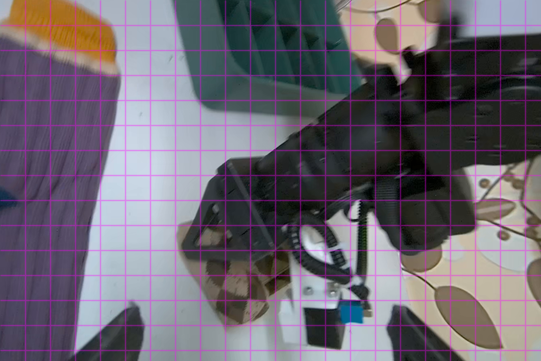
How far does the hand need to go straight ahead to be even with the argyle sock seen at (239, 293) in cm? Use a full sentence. The forward offset of the argyle sock seen at (239, 293) from the gripper's fingertips along the tool axis is 12.2 cm.
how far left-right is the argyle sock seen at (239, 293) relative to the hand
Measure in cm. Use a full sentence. I need to move sideways to line up with the argyle sock seen at (239, 293), and the move is 1.9 cm to the left.
